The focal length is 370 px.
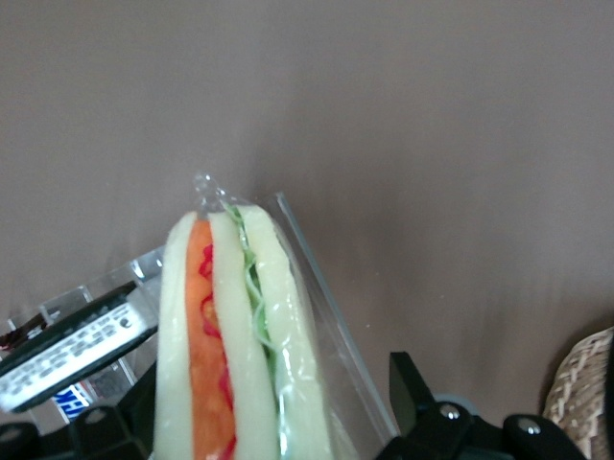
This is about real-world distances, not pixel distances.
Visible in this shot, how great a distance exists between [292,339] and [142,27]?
300 millimetres

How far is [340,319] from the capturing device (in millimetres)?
333

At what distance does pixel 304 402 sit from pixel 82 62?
32.1 cm

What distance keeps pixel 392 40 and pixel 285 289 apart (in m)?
0.279

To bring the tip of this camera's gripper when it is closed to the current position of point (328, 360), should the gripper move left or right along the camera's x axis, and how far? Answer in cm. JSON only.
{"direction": "right", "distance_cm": 2.5}

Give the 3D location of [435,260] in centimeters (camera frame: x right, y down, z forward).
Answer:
(11.4, 2.7, 33.9)

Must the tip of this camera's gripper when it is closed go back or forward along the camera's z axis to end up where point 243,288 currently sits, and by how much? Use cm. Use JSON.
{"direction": "back", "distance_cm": 1.9}

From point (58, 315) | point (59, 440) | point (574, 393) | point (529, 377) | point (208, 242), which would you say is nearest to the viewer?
point (59, 440)

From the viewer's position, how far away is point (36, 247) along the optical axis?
0.987 ft

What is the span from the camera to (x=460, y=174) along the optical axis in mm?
337

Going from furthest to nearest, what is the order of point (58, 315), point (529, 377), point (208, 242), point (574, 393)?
point (529, 377) → point (574, 393) → point (58, 315) → point (208, 242)

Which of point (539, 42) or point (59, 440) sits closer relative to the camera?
point (59, 440)

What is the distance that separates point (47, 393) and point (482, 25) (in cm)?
41.9

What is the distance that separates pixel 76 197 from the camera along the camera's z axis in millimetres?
302

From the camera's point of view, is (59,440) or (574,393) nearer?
(59,440)

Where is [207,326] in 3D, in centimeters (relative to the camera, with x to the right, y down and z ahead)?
(-3.6, 3.4, 13.0)

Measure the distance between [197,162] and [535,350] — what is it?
0.362 metres

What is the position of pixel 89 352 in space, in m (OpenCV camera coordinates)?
(-0.111, 0.061, 0.184)

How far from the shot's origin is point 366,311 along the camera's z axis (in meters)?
0.335

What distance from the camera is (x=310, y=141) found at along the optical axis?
12.65 inches

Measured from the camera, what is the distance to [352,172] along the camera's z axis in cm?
32.7

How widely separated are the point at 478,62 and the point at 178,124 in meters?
0.271

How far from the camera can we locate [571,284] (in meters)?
0.356

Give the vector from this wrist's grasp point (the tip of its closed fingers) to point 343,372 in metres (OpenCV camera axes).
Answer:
(0.039, 0.076, 0.182)

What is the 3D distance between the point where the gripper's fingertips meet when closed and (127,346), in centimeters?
9.1

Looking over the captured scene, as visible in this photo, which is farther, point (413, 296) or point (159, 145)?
point (413, 296)

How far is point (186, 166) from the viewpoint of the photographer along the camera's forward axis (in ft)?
1.020
